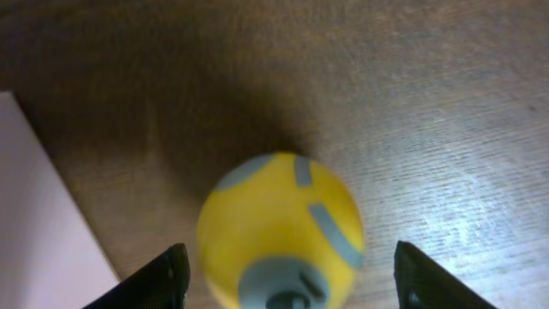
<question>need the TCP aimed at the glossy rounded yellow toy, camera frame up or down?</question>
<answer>Up.</answer>
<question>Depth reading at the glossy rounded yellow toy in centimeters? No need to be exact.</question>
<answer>Approximately 8 cm.</answer>
